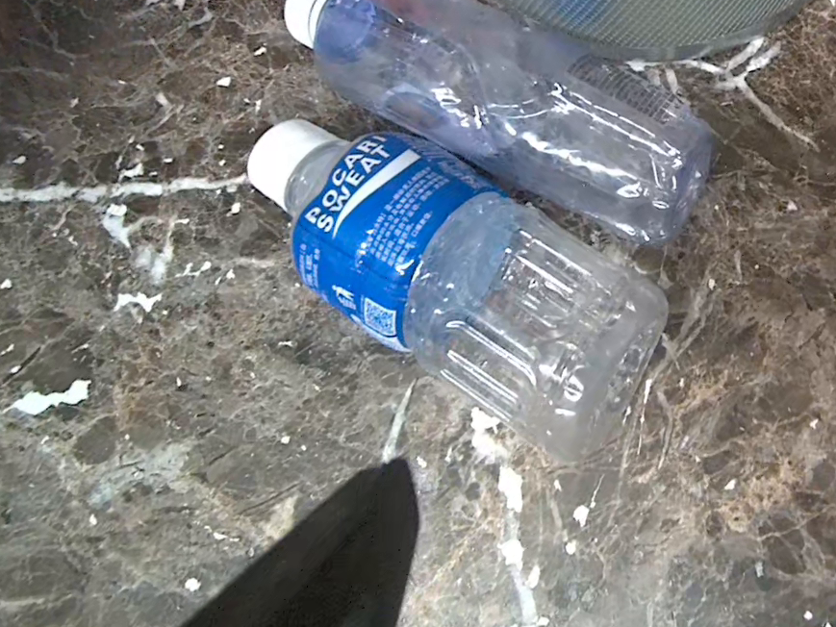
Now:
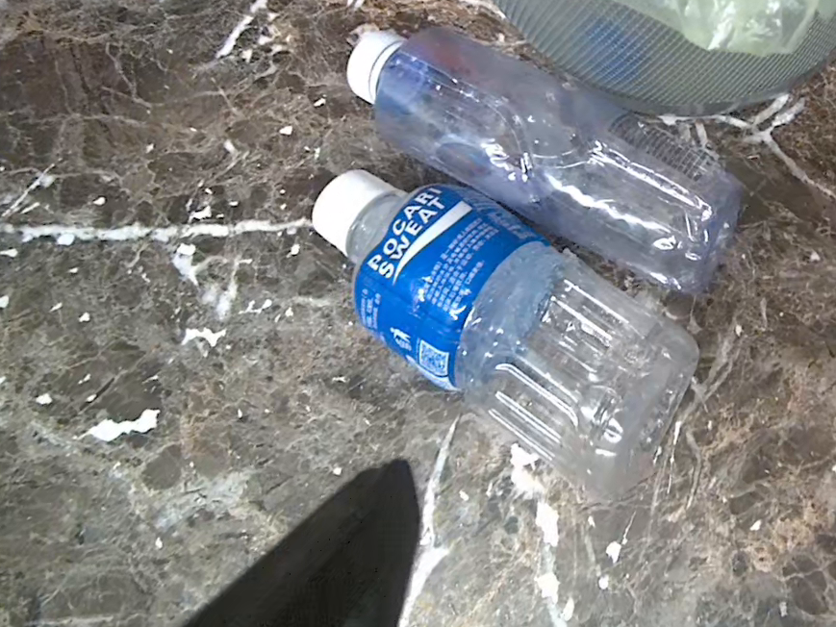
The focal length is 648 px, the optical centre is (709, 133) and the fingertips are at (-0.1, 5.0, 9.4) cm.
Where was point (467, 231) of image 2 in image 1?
[414, 180]
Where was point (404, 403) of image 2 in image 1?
[356, 367]
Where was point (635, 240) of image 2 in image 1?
[599, 189]
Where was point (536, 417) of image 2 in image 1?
[494, 378]
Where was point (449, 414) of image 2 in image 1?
[405, 377]
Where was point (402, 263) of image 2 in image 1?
[343, 216]
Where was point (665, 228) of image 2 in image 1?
[630, 175]
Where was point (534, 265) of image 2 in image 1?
[489, 217]
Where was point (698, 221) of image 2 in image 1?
[667, 168]
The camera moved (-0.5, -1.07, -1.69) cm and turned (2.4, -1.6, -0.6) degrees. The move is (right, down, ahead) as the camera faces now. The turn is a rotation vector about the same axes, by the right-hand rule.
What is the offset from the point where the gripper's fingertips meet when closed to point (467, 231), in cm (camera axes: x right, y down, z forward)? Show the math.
Match in image 1: (414, 180)
Lens distortion: small
With the camera's turn undone = (414, 180) rotated by (-2.4, 1.6, 0.6) degrees = (434, 204)
Parallax in x = 434 - 467 = -33 px
Pixels from centre = 434 - 709 = -275 px
Depth = (focal length × move right - pixels from centre × move ahead) / parallax = (648 × (-0.5) - (-275) × (-1.69)) / (-33) = (-324 - 464.75) / (-33) = -788.75 / (-33) = 23.9 cm
Right of the camera ≈ -8.9 cm
Down from the camera ≈ 3.4 cm
From the fingertips = (right, down, depth) - fingertips = (-8.9, 3.4, 23.9) - (-0.1, 5.0, 9.4) = (-8.8, -1.6, 14.5) cm
Would the fingertips close on that exact spot? no
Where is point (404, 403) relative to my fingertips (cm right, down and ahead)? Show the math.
Match in image 1: (356, 367)
Lens distortion: small
With the camera's turn undone = (356, 367) rotated by (-2.4, 1.6, 0.6) degrees = (371, 391)
Parallax in x = 371 - 404 = -33 px
Pixels from centre = 371 - 709 = -338 px
Depth = (focal length × move right - pixels from centre × move ahead) / parallax = (648 × (-0.5) - (-338) × (-1.69)) / (-33) = (-324 - 571.22) / (-33) = -895.22 / (-33) = 27.1 cm
Right of the camera ≈ -12.8 cm
Down from the camera ≈ 10.6 cm
From the fingertips = (right, down, depth) - fingertips = (-12.8, 10.6, 27.1) - (-0.1, 5.0, 9.4) = (-12.7, 5.6, 17.7) cm
Would the fingertips close on that exact spot? no
